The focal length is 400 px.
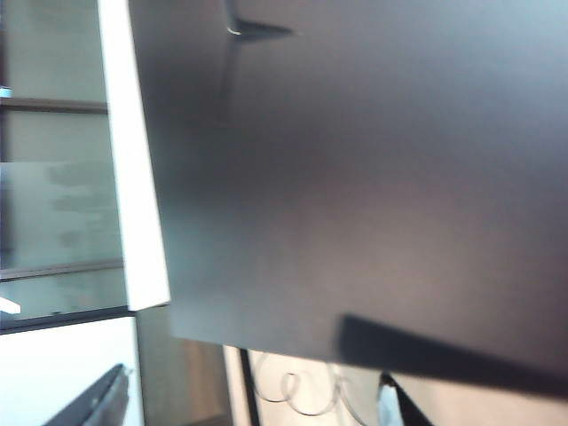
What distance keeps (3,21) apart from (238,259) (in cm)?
283.3

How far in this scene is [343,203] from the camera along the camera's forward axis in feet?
0.301

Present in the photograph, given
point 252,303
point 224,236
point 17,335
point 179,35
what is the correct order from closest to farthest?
point 252,303 → point 224,236 → point 179,35 → point 17,335

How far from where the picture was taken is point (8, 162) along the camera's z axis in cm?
209.5

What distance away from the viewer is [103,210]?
2269 mm

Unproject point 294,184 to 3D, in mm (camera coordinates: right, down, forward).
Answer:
(1, -8, 112)

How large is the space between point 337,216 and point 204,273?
11.9cm

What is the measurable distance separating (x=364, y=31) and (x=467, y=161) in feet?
0.118

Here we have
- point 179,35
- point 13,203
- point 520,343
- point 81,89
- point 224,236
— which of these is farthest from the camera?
point 81,89

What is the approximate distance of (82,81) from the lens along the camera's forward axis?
2.390 meters

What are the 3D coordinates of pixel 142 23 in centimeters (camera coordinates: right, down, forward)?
(-10.2, -13.1, 28.2)

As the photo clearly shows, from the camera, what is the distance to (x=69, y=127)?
2.284m

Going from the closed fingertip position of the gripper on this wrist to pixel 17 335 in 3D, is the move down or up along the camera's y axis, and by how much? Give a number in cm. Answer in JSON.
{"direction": "down", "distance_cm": 27.5}

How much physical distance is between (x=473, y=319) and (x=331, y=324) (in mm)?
42

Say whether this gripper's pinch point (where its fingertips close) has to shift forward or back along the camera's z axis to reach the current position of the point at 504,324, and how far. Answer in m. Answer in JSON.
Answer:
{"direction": "back", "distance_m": 0.037}

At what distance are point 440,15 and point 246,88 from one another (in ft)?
0.269

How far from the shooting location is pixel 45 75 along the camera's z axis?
229.5cm

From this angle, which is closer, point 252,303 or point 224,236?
point 252,303

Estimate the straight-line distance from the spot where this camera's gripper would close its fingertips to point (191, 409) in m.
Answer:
2.275

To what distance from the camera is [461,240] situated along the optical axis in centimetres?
6.4

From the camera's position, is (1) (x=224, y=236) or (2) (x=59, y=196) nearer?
(1) (x=224, y=236)

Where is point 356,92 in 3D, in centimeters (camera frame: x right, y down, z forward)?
(1.4, -2.5, 8.4)

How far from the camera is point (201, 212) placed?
0.636 ft

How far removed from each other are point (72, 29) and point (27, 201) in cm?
108.0

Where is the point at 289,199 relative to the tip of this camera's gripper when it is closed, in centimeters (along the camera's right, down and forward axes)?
(0.9, -4.1, 1.9)

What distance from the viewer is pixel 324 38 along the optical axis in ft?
0.304

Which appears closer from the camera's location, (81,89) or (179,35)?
(179,35)
